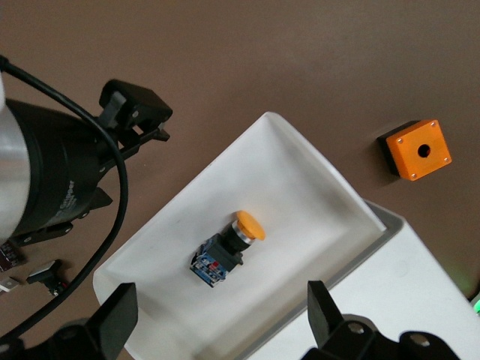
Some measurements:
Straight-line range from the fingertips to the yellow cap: 12.1 cm.
